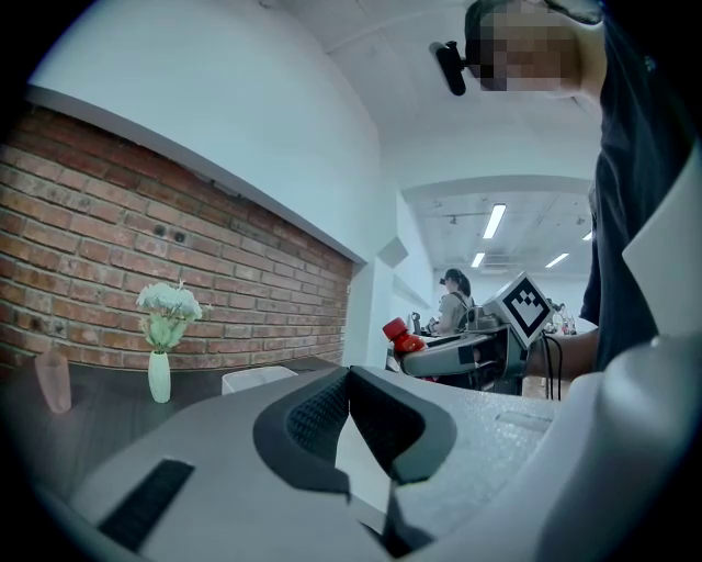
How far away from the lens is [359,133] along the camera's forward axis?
114.6cm

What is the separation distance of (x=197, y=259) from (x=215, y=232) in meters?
0.121

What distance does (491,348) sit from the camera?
14.9 centimetres

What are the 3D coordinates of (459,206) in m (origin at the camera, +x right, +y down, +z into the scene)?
(1.938, -1.345, 2.515)

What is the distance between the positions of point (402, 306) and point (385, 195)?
1.962 meters

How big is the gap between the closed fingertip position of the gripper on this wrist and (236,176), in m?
0.653

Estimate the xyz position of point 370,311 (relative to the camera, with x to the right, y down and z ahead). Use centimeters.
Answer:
(14.2, 20.9, 117.4)

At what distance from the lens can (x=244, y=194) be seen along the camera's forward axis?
0.536 m

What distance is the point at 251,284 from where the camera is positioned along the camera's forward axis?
25.15 inches

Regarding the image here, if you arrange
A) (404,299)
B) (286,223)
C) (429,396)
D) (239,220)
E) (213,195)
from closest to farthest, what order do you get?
(429,396) < (213,195) < (239,220) < (286,223) < (404,299)

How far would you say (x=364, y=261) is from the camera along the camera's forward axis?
1.224 m

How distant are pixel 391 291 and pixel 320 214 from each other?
96.6cm

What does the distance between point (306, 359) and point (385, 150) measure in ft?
6.750

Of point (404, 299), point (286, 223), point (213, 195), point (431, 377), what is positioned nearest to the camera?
point (431, 377)

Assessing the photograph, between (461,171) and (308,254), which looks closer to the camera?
(308,254)

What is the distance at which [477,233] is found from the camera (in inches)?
119.68

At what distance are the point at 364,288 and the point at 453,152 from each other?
58.13 inches

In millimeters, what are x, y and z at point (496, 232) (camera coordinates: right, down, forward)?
(3135, -1076, 2822)

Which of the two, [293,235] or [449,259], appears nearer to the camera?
[293,235]

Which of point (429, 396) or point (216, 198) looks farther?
point (216, 198)

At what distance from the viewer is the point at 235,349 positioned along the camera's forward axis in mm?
564

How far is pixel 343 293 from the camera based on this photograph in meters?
1.214

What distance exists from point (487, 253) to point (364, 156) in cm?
424.7

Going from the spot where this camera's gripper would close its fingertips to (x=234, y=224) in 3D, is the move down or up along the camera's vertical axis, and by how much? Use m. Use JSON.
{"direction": "up", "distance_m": 0.283}

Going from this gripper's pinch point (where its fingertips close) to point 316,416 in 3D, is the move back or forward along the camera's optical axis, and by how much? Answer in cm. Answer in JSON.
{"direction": "back", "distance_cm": 4.2}

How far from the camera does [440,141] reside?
3.943ft

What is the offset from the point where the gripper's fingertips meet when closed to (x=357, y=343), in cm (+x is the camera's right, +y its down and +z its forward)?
(4.1, 39.2, 106.3)
